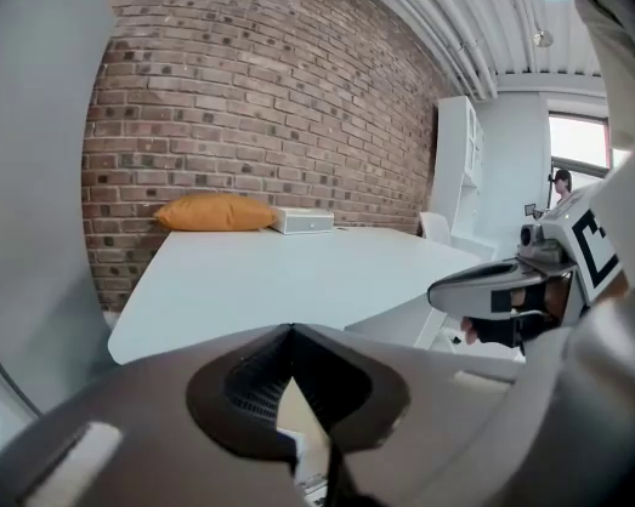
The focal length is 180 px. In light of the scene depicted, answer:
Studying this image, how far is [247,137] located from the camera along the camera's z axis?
600mm

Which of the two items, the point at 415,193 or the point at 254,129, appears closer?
the point at 254,129

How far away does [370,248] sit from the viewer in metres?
0.65

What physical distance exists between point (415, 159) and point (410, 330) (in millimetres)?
1277

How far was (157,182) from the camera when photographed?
474 millimetres

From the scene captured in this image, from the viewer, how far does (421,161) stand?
1374 millimetres

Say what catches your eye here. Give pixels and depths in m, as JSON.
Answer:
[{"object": "brick wall", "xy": [247, 85], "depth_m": 0.516}, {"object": "orange cushion", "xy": [215, 212], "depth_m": 0.491}]

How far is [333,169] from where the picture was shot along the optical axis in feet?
2.91

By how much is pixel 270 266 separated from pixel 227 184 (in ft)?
1.51

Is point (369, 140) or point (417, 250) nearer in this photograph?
point (417, 250)

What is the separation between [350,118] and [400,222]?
889 mm

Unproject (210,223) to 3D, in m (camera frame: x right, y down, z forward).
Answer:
(-0.327, -0.089, 0.500)

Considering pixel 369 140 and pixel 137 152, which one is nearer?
pixel 137 152

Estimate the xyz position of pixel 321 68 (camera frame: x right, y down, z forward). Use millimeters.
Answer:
(46, -895, 647)

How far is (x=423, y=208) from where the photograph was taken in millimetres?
1604

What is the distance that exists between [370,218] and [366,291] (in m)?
0.94

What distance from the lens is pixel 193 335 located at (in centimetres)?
16.3

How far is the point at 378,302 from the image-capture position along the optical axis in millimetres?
302
